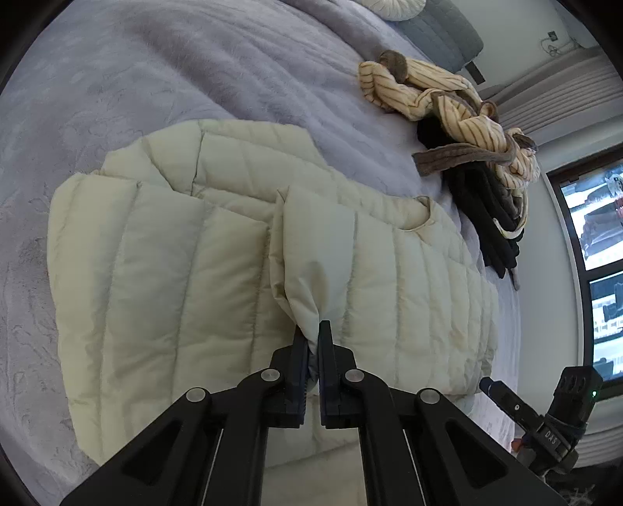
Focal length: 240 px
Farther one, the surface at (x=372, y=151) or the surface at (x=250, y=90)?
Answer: the surface at (x=372, y=151)
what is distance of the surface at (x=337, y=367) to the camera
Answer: about 3.3 in
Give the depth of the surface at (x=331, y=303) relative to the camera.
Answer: about 5.0 in
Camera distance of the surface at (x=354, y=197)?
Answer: about 7.8 in
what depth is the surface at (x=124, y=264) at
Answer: about 3.5 in
